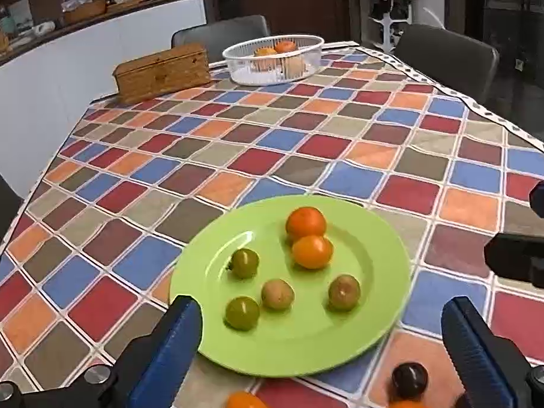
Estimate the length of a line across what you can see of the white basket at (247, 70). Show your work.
Real size ≈ 22.9 cm
Opposite edges: (228, 67), (322, 52)
Size in pixels = √((322 - 228)² + (67 - 52)²) = 95 px
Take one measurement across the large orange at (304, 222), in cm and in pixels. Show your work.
Real size ≈ 3.9 cm
Opposite edges: (285, 226), (324, 218)
Size in pixels = √((324 - 285)² + (226 - 218)²) = 40 px
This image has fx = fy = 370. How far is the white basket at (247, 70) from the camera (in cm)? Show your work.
Depth = focal length · real size / size in pixels = 370 · 22.9 / 95 = 89.2 cm
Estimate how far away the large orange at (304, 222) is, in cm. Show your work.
Depth = focal length · real size / size in pixels = 370 · 3.9 / 40 = 36.1 cm
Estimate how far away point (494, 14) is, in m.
1.584
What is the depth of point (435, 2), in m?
1.794
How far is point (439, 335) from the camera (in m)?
0.278
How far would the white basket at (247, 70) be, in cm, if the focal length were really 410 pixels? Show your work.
Depth = focal length · real size / size in pixels = 410 · 22.9 / 95 = 98.8 cm
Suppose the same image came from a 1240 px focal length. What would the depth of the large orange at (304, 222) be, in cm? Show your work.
Depth = focal length · real size / size in pixels = 1240 · 3.9 / 40 = 120.9 cm
